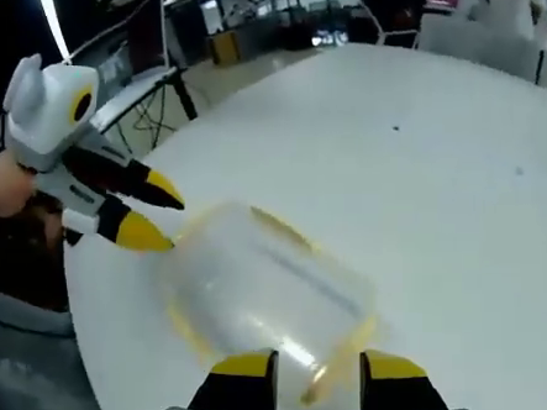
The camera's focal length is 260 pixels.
Camera-to-point at (x=336, y=35) range, in centimeters? Number only.
=> 387.5
Work out how far the point at (x=374, y=198) is from the camera's viewpoint. [centimeters] Number only.
=> 28.8
How far does the point at (x=336, y=35) sit from the point at (x=331, y=131), in centimeters? Number only.
=> 463.0
Assess if the point at (x=320, y=331) is at a larger distance from the camera than the point at (x=271, y=56).
=> no
Check whether the distance from the camera to the point at (x=125, y=258) is below 70 cm.
=> yes
